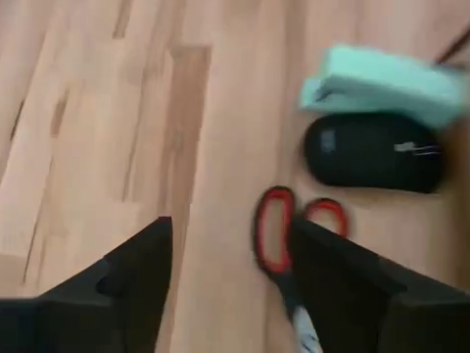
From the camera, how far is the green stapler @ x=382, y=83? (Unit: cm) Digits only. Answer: 24.3
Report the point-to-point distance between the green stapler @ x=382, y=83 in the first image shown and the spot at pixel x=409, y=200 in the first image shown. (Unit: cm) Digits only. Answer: 9.4
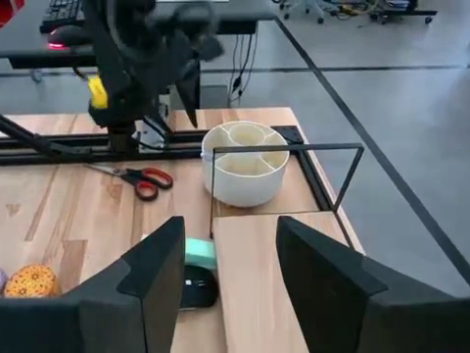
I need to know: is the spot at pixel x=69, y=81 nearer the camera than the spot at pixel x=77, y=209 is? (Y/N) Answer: N
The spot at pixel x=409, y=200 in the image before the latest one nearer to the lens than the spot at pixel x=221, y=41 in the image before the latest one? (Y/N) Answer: Y
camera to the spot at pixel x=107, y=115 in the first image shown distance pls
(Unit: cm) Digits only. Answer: 28.8
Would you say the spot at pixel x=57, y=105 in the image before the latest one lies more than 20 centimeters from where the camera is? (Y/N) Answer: Y
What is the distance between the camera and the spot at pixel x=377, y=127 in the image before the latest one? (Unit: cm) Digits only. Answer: 25.5
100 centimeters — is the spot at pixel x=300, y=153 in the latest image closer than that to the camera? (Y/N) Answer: Y
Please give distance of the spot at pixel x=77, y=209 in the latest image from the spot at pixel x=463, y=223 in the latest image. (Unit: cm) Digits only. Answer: 195.3
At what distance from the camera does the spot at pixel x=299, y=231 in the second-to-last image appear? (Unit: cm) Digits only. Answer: 9.9
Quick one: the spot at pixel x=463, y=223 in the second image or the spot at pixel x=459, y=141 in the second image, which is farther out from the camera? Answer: spot at pixel x=459, y=141 in the second image
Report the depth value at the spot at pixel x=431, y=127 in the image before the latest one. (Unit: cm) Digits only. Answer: 27.0
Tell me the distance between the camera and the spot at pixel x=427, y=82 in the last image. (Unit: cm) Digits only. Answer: 304.8
